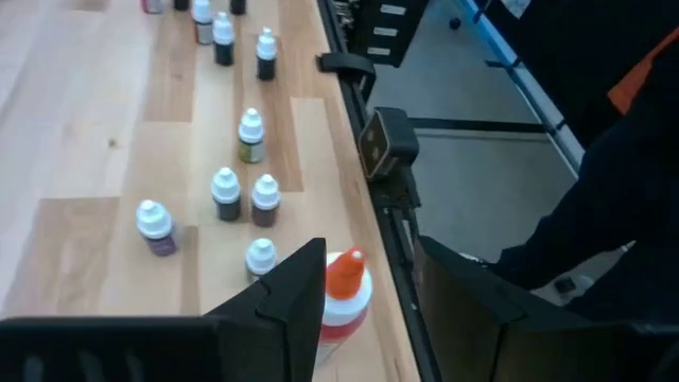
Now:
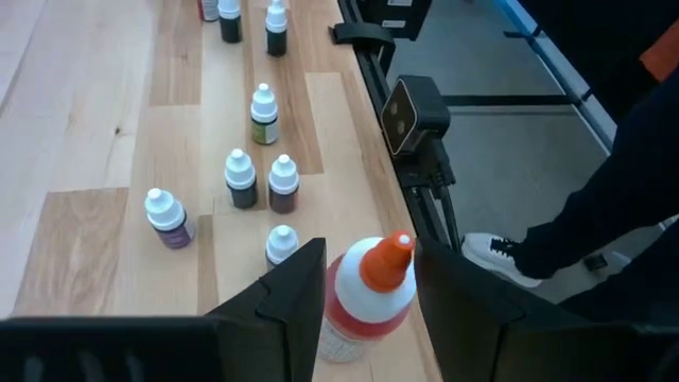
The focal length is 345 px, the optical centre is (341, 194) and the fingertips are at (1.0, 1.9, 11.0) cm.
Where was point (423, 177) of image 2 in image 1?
[394, 199]
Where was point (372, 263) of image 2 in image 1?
[331, 274]
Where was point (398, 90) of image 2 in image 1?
[374, 120]
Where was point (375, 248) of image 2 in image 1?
[336, 261]
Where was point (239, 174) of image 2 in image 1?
[225, 190]
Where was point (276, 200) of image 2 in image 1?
[258, 214]
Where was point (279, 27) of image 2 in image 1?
[269, 55]
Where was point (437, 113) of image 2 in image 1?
[407, 142]
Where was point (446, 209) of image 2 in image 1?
[412, 229]
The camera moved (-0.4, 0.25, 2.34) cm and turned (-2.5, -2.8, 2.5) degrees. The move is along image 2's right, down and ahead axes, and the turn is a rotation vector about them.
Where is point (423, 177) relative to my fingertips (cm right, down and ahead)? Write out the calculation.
In image 1: (394, 199)
Lens distortion: small
Without the rotation = (394, 199) rotated by (2.5, 2.8, -2.5) degrees = (411, 181)
Disparity in x = 411 − 423 = -12 px
Pixels from centre = 411 − 341 = 70 px
Depth = (focal length × move right − pixels from centre × move ahead) / disparity = (345 × (-0.4) − 70 × 2.34) / (-12) = (-138 − 163.8) / (-12) = -301.8 / (-12) = 25.2 cm
Right of the camera = (x − centre x) × depth / focal length = (423 − 341) × 25.2 / 345 = 6.0 cm
Down from the camera = (y − centre y) × depth / focal length = (177 − 194) × 25.2 / 345 = -1.2 cm
Offset = (right, down, depth) − fingertips = (6.0, -1.2, 25.2) − (1.0, 1.9, 11.0) = (5.0, -3.1, 14.2) cm
Between the fingers? no
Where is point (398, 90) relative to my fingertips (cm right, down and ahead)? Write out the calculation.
In image 1: (374, 120)
Lens distortion: small
Without the rotation = (374, 120) rotated by (2.5, 2.8, -2.5) degrees = (388, 102)
Disparity in y = 102 − 90 = 12 px
Pixels from centre = 102 − 194 = -92 px
Depth = (focal length × move down − pixels from centre × move ahead) / disparity = (345 × 0.25 − (-92) × 2.34) / 12 = (86.25 − (-215.28)) / 12 = 301.53 / 12 = 25.1 cm
Right of the camera = (x − centre x) × depth / focal length = (398 − 341) × 25.1 / 345 = 4.1 cm
Down from the camera = (y − centre y) × depth / focal length = (90 − 194) × 25.1 / 345 = -7.6 cm
Offset = (right, down, depth) − fingertips = (4.1, -7.6, 25.1) − (1.0, 1.9, 11.0) = (3.1, -9.5, 14.1) cm
Between the fingers? no
